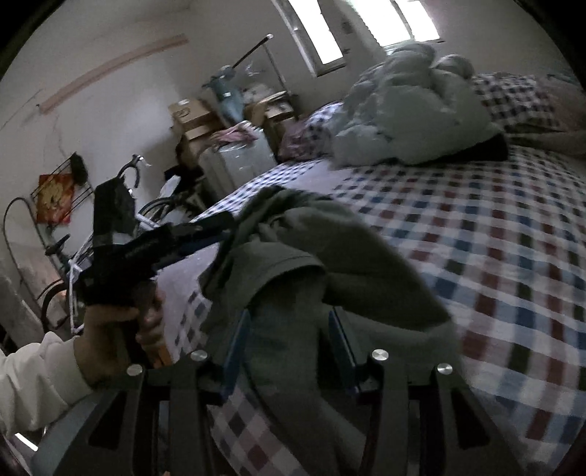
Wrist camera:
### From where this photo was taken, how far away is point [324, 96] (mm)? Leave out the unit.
1284

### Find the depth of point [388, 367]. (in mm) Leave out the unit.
68

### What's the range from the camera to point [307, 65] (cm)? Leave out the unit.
118

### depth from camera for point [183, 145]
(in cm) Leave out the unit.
149

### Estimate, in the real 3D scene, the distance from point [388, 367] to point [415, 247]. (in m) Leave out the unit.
0.24

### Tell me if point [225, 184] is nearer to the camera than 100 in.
Yep.

